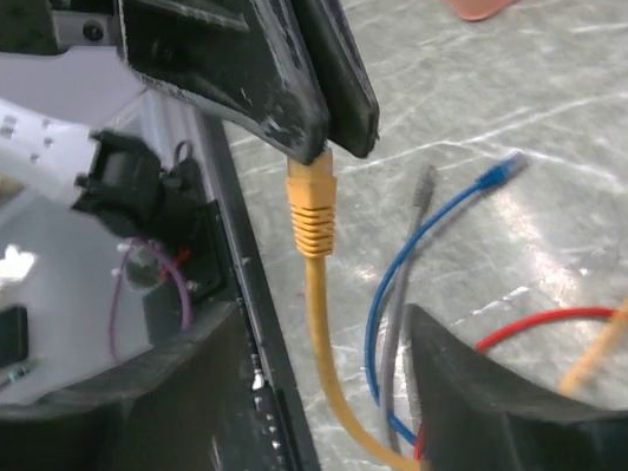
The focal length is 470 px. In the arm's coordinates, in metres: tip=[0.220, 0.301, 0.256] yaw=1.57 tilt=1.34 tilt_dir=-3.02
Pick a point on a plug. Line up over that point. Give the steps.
Plug: pixel (313, 207)
Going straight down, the gripper lands at: (320, 314)
Offset right in the picture ~ 0.016 m
Offset up in the picture ~ 0.019 m
Picture right, in the arm's axes = (cos(yaw), sin(yaw)) = (cos(1.57), sin(1.57)) = (0.001, 1.000)
Picture up, in the arm's axes = (-sin(yaw), cos(yaw)) = (-1.000, 0.001)
Move = offset right * picture right + offset up * picture up = 0.016 * (0.001, 1.000) + 0.019 * (-1.000, 0.001) = (-0.019, 0.016) m
New position = tip + move = (0.220, 0.301) + (-0.019, 0.016) = (0.201, 0.317) m
Length of the move = sqrt((-0.019)**2 + 0.016**2) = 0.025 m
Lined up to begin with (within 0.02 m)? 0.025 >= 0.02, so no
